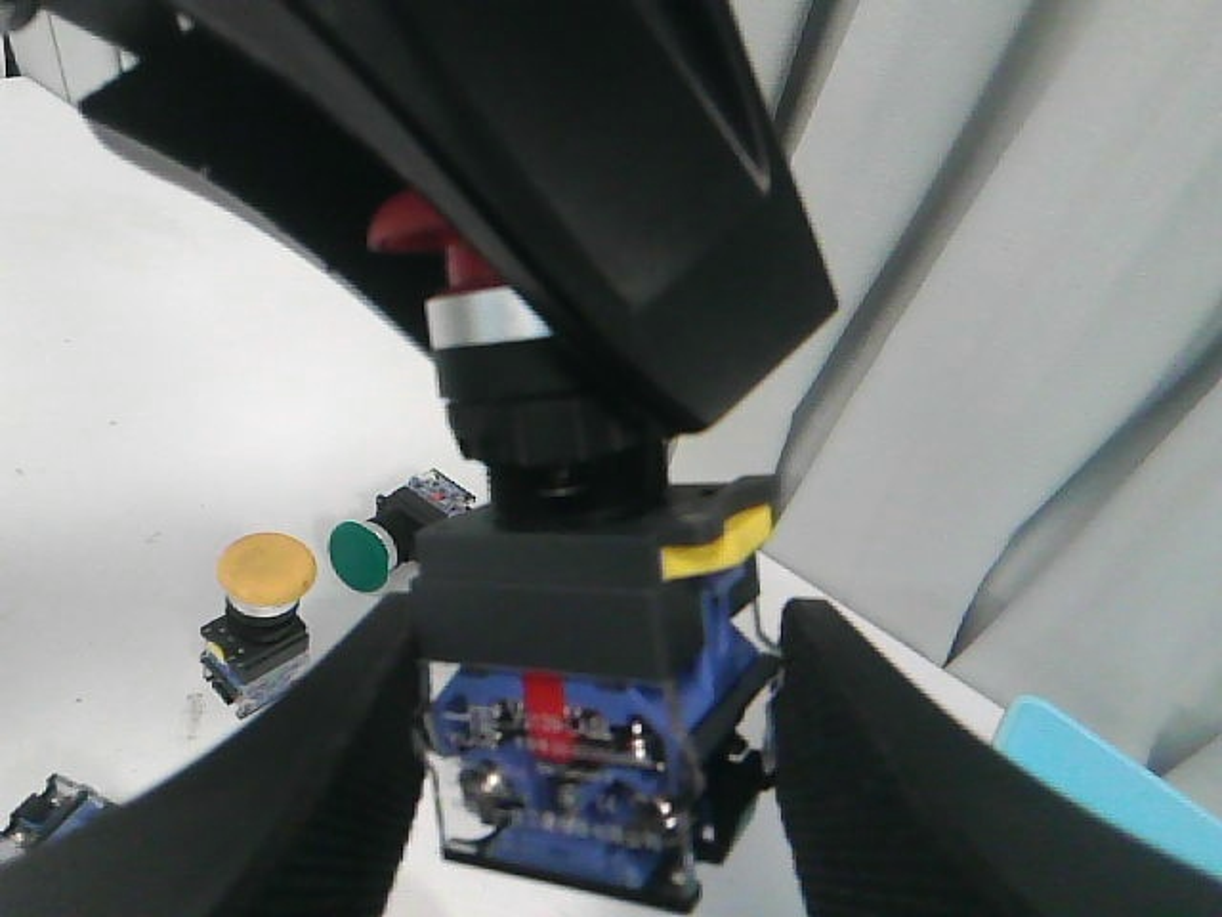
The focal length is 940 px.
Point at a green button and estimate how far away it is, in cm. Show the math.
Location: (358, 553)
Edges: (343, 524), (376, 589)
Apparent size = sqrt((376 - 343)^2 + (589 - 524)^2) = 73 px
Actual size: about 3.7 cm
Depth = focal length * actual size / apparent size = 940 * 3.7 / 73 = 47.6 cm
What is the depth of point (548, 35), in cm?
8.1
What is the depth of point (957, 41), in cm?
40.2
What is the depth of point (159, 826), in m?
0.066
